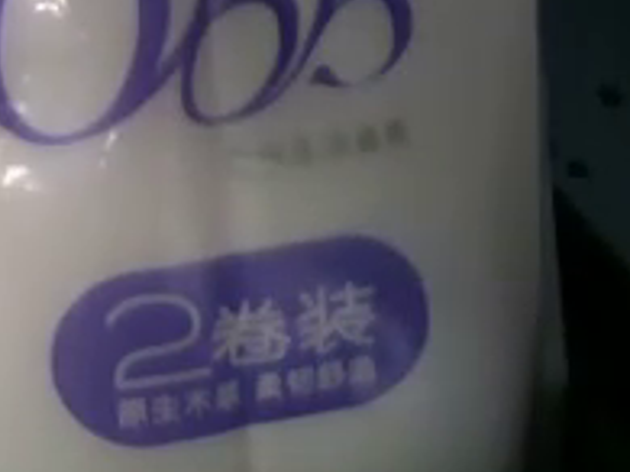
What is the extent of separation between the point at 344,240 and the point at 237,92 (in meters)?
0.013

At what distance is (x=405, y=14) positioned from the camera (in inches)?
3.03

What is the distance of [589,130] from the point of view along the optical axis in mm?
303

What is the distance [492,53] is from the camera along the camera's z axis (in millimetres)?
82

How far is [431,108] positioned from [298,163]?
11 millimetres

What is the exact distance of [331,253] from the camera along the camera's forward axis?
78 millimetres

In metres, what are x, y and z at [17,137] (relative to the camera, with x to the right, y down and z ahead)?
(-0.020, -0.007, 0.070)

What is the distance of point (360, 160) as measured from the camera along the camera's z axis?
77mm

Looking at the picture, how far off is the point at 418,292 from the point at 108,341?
0.023m

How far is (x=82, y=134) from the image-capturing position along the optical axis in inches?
2.79

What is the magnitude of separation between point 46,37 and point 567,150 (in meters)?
0.254

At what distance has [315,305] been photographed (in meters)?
0.078

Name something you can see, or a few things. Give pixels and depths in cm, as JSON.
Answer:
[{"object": "pack", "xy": [137, 163], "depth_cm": 7.2}]

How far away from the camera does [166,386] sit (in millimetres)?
76

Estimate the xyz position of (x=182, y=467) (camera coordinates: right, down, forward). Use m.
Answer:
(-0.010, 0.017, 0.077)
